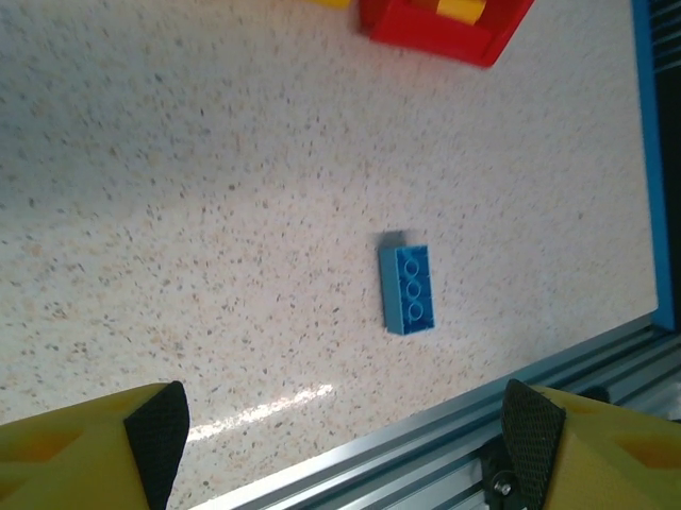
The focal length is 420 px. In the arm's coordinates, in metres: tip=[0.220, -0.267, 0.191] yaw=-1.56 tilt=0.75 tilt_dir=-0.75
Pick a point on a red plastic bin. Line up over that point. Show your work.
Red plastic bin: pixel (394, 21)
Going straight down, the gripper lands at: (184, 324)
Gap right in the image: about 0.123 m
Gap up in the image: about 0.202 m
Image right, in the arm's axes = (cos(yaw), sin(yaw)) = (cos(-1.56), sin(-1.56)) = (0.011, -1.000)
Image up, in the arm's axes = (-sin(yaw), cos(yaw)) = (1.000, 0.011)
Move = gap right * image right + gap up * image up = 0.123 * (0.011, -1.000) + 0.202 * (1.000, 0.011) = (0.203, -0.121) m
Goal = tip + move = (0.220, -0.267) + (0.203, -0.121) = (0.423, -0.388) m
Length of the move = sqrt(0.203^2 + (-0.121)^2) = 0.236 m
Lined up to begin with (within 0.02 m)? 0.236 >= 0.02, so no
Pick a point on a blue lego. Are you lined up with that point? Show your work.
Blue lego: pixel (405, 268)
Going straight down, the gripper lands at: (184, 324)
Gap right in the image: about 0.155 m
Gap up in the image: about 0.034 m
Image right, in the arm's axes = (cos(yaw), sin(yaw)) = (cos(-1.56), sin(-1.56)) = (0.011, -1.000)
Image up, in the arm's axes = (-sin(yaw), cos(yaw)) = (1.000, 0.011)
Move = gap right * image right + gap up * image up = 0.155 * (0.011, -1.000) + 0.034 * (1.000, 0.011) = (0.036, -0.155) m
Goal = tip + move = (0.220, -0.267) + (0.036, -0.155) = (0.256, -0.422) m
Length of the move = sqrt(0.036^2 + (-0.155)^2) = 0.159 m
Lined up (within 0.02 m)? 0.159 >= 0.02, so no
